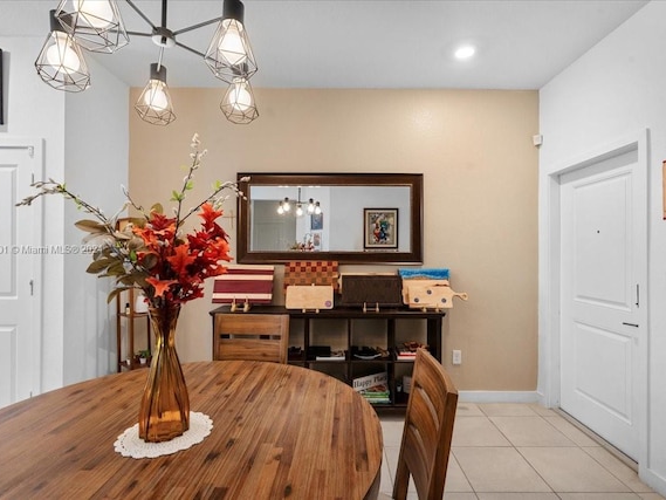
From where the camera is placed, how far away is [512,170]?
3.21 m

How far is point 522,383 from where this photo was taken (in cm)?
320

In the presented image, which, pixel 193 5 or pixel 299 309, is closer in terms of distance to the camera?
pixel 193 5

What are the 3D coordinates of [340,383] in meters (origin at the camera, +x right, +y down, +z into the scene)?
(0.03, 0.55, 1.48)

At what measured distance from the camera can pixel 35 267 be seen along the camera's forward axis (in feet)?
8.28

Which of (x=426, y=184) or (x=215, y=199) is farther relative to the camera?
(x=426, y=184)

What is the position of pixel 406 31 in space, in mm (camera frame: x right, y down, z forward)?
(488, -1450, 2389)

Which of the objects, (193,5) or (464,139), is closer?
(193,5)

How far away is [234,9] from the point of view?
1275mm

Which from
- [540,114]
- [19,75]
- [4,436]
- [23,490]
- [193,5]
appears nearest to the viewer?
[23,490]

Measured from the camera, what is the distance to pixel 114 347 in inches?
122

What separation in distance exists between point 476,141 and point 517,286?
1.34 meters

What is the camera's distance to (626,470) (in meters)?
2.22

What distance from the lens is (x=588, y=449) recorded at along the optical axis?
2.46 metres

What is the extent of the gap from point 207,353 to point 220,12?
2.61 m

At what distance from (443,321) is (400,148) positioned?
1.58 meters

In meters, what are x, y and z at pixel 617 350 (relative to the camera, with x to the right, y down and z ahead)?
(1.92, 0.68, 2.46)

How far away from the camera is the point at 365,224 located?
319 cm

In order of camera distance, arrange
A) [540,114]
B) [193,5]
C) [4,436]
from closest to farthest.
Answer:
[4,436] → [193,5] → [540,114]

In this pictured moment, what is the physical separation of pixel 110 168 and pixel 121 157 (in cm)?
16

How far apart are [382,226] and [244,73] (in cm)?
197

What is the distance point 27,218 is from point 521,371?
13.5ft

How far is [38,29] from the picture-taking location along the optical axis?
243cm
